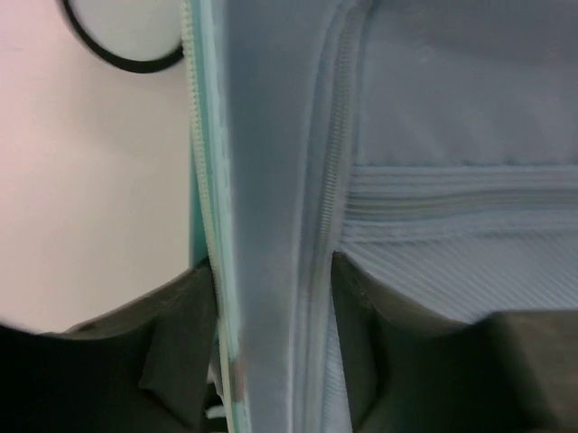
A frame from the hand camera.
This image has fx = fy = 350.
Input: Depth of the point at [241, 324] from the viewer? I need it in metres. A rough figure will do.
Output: Approx. 0.15 metres.
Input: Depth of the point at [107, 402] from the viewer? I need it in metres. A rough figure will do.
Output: Approx. 0.06 metres.
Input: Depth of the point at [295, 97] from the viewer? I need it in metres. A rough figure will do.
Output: Approx. 0.14 metres.
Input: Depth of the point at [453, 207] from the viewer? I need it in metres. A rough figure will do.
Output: Approx. 0.17 metres.
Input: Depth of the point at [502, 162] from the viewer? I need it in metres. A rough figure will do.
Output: Approx. 0.16 metres.
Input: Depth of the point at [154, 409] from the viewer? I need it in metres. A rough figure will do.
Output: Approx. 0.07 metres.
